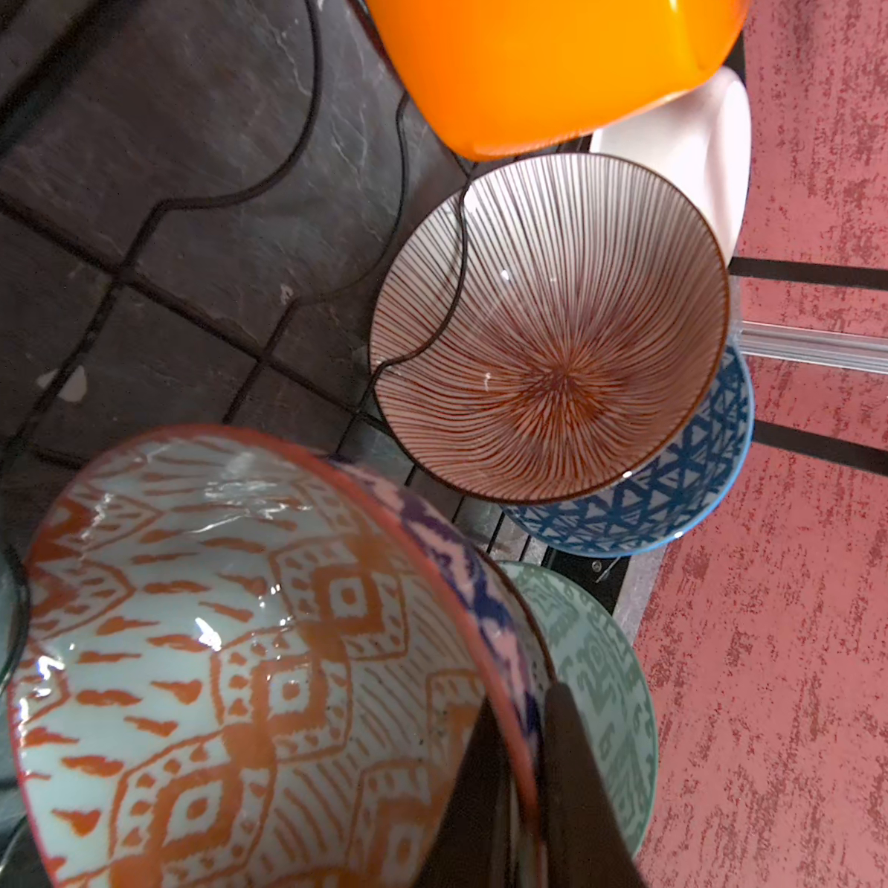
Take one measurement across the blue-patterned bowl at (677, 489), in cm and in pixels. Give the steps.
Real span ≈ 9.3 cm
Edge pixels: (555, 550), (754, 401)
Span in pixels = sqrt((754 - 555)^2 + (550 - 401)^2) = 249 px
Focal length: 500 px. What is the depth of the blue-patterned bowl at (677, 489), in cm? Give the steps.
Depth = focal length * real span / span in pixels = 500 * 9.3 / 249 = 18.7 cm
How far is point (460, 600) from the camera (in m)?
0.07
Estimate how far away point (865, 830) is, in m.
0.50
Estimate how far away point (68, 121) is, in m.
0.11
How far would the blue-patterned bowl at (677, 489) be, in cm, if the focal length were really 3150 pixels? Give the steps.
Depth = focal length * real span / span in pixels = 3150 * 9.3 / 249 = 117.7 cm
